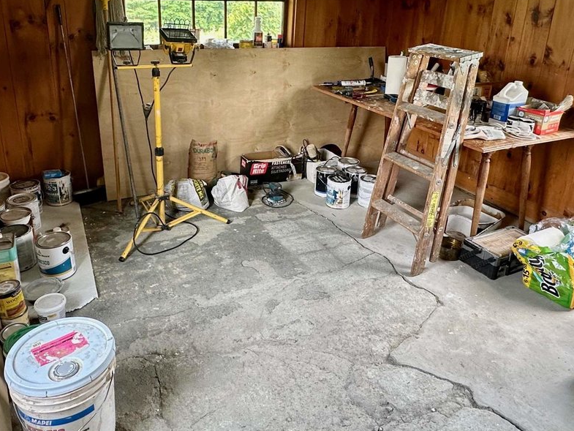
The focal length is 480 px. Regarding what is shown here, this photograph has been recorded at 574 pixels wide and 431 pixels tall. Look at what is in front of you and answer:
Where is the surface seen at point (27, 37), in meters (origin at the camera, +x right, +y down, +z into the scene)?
(-1.68, -1.16, 2.94)

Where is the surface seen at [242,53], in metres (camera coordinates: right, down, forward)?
(-0.34, -1.25, 3.49)

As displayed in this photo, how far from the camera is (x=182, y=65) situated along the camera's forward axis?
9.44ft

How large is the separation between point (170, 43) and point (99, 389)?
2.02 m

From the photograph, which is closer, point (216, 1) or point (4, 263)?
point (4, 263)

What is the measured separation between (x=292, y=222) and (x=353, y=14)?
1.99 m

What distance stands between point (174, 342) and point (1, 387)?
2.17ft

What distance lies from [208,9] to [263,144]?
44.6 inches

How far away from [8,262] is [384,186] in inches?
85.1

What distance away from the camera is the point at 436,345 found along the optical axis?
2.26 meters

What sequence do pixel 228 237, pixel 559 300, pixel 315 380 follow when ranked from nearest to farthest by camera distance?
1. pixel 315 380
2. pixel 559 300
3. pixel 228 237

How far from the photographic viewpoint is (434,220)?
2.83 meters

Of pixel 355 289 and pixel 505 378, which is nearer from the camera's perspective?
pixel 505 378

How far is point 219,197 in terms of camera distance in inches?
134

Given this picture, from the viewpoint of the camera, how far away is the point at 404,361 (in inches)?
84.8

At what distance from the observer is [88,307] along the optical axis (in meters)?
2.38

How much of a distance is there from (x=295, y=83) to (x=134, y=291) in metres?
2.13

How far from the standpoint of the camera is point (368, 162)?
4.26 metres

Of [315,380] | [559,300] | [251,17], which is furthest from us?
[251,17]

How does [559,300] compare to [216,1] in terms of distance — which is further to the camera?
[216,1]

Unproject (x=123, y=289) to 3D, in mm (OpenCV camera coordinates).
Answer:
(-847, 364, 2520)

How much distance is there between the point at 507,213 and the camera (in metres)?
3.58

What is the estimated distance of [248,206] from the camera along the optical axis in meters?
3.46
